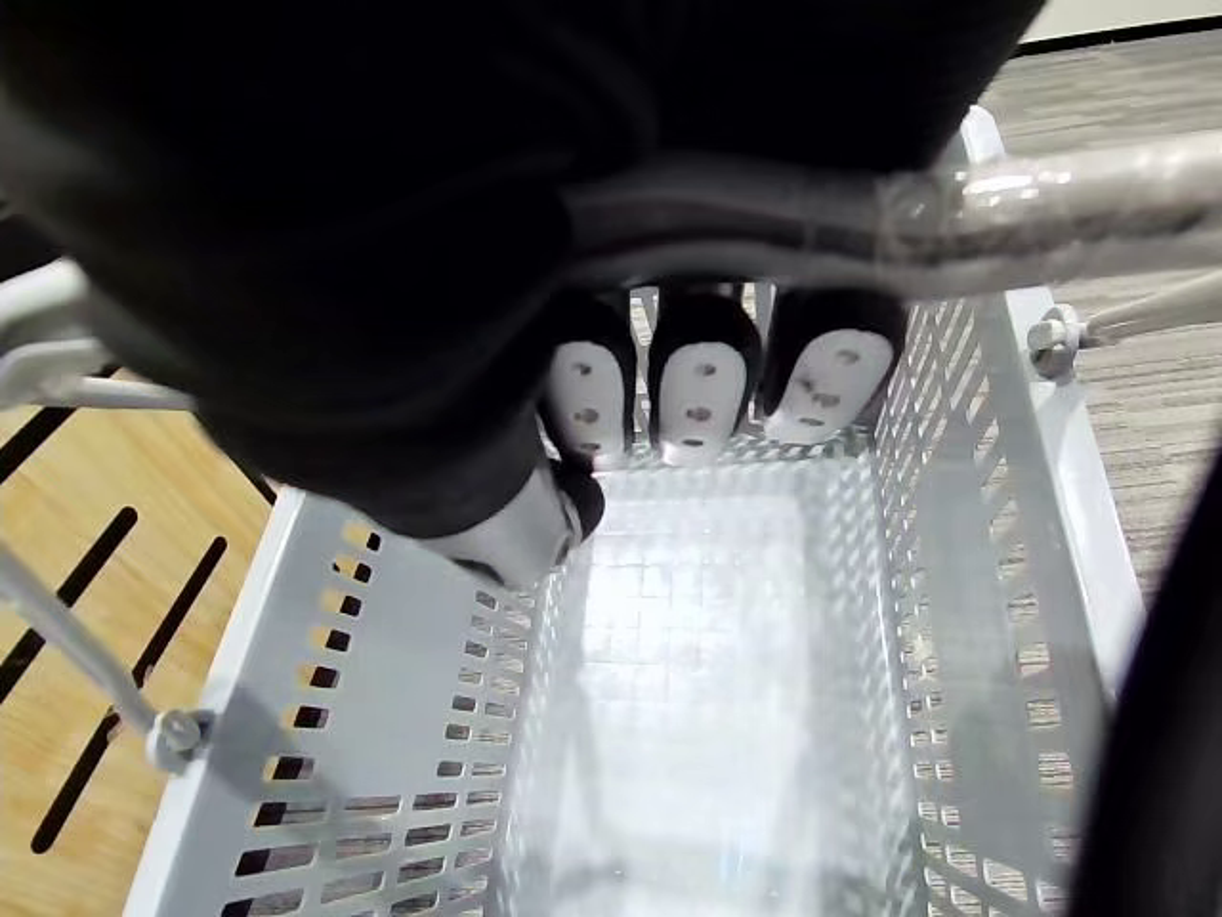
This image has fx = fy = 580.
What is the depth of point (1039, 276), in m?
0.067
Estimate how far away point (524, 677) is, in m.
0.345
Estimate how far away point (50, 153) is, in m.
0.041
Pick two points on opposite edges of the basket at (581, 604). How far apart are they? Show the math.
Actual span ≈ 23.4 cm
Edges: (237, 606), (1139, 601)
Span in the image = √((1139 - 237)² + (606 - 601)²) = 902 px
